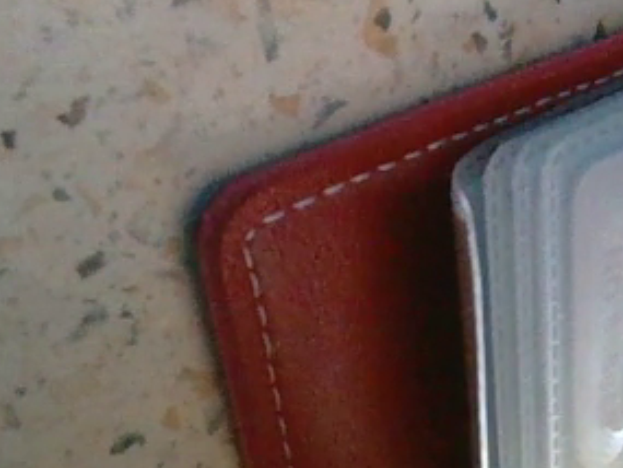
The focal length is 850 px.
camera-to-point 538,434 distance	8.0 cm
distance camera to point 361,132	7.4 cm
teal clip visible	false
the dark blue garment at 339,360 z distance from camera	can't see any dark blue garment
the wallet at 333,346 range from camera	7.6 cm
